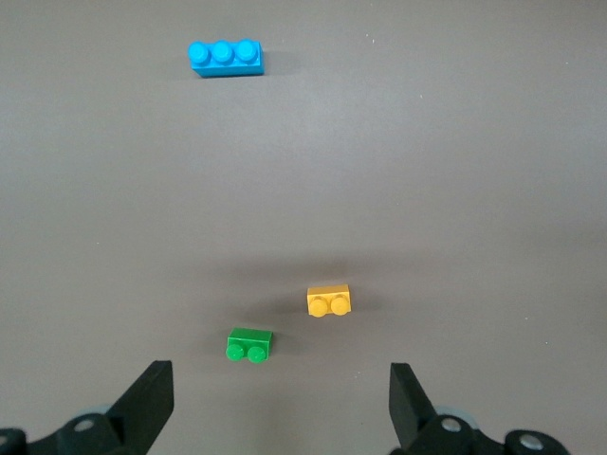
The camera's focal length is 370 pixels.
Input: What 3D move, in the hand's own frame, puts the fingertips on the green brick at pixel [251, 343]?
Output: Using the gripper's own axes, the move from the fingertips to the green brick at pixel [251, 343] is 6.9cm left, 13.2cm down and 35.6cm forward.
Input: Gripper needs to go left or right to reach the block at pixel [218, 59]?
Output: To center on the block at pixel [218, 59], the arm must translate left.
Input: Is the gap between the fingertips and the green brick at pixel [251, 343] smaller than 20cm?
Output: no
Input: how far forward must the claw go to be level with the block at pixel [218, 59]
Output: Looking down the gripper's axis, the fingertips are behind the block at pixel [218, 59] by 33.5cm.
